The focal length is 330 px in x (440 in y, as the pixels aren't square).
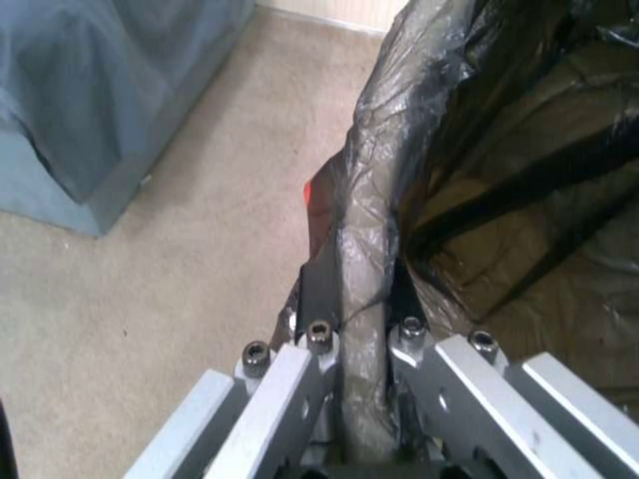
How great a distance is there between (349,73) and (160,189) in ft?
1.762

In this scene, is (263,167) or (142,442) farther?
(263,167)

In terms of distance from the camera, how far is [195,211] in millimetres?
600

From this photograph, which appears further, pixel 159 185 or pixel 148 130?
pixel 159 185

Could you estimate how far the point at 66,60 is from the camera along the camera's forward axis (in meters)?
0.345

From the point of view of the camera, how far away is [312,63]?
884mm

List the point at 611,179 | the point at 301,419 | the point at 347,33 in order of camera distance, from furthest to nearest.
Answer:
the point at 347,33 → the point at 611,179 → the point at 301,419

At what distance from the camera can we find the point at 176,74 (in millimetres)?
534

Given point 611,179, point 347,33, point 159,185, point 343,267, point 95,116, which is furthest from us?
point 347,33

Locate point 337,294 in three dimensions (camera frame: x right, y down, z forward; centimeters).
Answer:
(0.7, 1.3, 11.3)

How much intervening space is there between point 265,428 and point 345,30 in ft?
3.547

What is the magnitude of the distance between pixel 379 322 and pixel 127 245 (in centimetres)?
56.7

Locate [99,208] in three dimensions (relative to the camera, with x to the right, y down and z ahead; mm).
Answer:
(-356, -43, 525)

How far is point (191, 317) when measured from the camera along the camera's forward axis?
50.4cm

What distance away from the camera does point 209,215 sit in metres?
0.597

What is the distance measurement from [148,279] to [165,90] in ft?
0.749

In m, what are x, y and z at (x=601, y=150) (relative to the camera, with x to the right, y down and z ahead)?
(0.161, -0.040, 0.183)

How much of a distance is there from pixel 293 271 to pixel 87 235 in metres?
0.362

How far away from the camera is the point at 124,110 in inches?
17.08

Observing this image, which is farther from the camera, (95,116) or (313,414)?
(95,116)

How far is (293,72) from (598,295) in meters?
0.780

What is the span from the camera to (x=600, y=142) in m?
0.181

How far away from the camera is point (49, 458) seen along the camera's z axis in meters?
0.396
